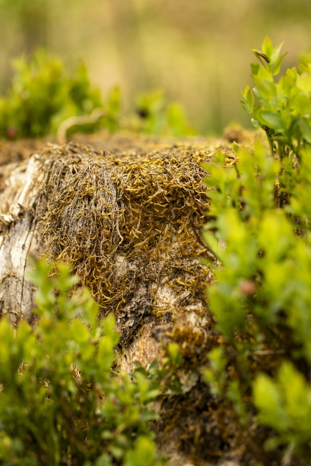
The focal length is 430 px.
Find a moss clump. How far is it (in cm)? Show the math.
Location: (126, 221)
Opposite edges: (45, 150), (200, 290)
Apparent span = sqrt((200 - 45)^2 + (290 - 150)^2) = 209 px
Physical span ≈ 16.1 cm
Depth = focal length * physical span / apparent span = 430 * 16.1 / 209 = 33.1 cm
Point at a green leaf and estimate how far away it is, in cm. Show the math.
Location: (270, 120)
Opposite edges: (256, 112), (283, 127)
Apparent span = sqrt((283 - 256)^2 + (127 - 112)^2) = 31 px
Physical span ≈ 2.0 cm
Depth = focal length * physical span / apparent span = 430 * 2.0 / 31 = 27.7 cm
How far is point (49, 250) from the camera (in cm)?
34.7
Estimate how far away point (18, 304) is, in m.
0.358
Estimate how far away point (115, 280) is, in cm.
32.5
